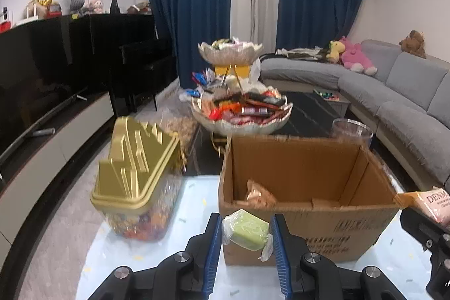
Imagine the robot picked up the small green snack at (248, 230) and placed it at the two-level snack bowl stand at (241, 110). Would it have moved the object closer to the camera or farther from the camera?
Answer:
farther
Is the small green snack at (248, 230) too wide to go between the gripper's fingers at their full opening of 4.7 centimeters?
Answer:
no
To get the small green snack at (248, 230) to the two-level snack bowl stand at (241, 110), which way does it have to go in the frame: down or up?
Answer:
up
